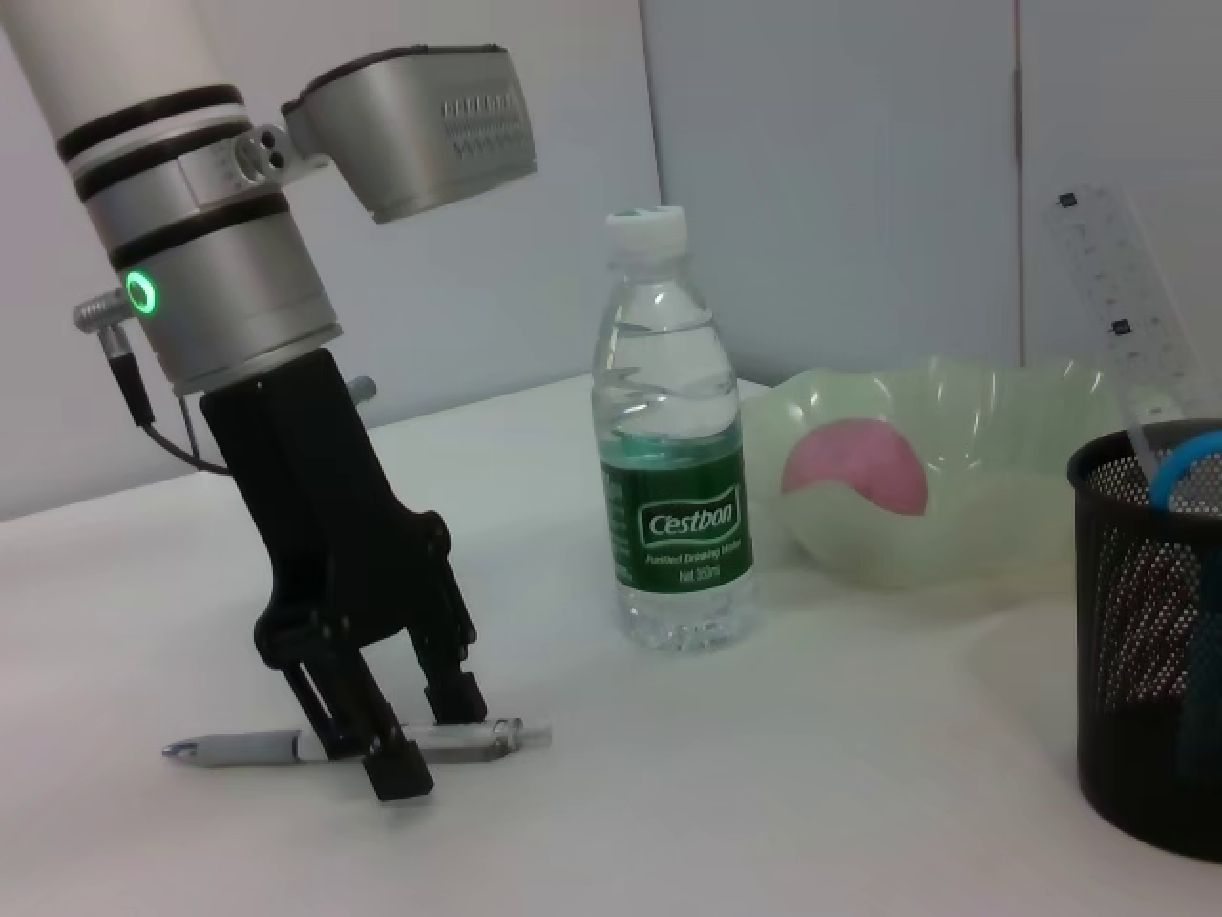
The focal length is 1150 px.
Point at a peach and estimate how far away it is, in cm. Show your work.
Position in the image: (858, 469)
Edge pixels: (793, 449), (924, 473)
Apparent span = √((924 − 793)² + (473 − 449)²) = 133 px
Real span ≈ 6.1 cm
Depth = focal length × real span / apparent span = 1150 × 6.1 / 133 = 52.7 cm
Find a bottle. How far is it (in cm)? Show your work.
Position in the image: (669, 461)
Edge pixels: (646, 209), (689, 652)
Apparent span = √((689 − 646)² + (652 − 209)²) = 445 px
Real span ≈ 17.9 cm
Depth = focal length × real span / apparent span = 1150 × 17.9 / 445 = 46.3 cm
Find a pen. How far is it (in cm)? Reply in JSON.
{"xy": [487, 734], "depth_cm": 42.5}
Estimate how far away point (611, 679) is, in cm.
46.8
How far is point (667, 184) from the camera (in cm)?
94.4
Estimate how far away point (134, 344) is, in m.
0.812
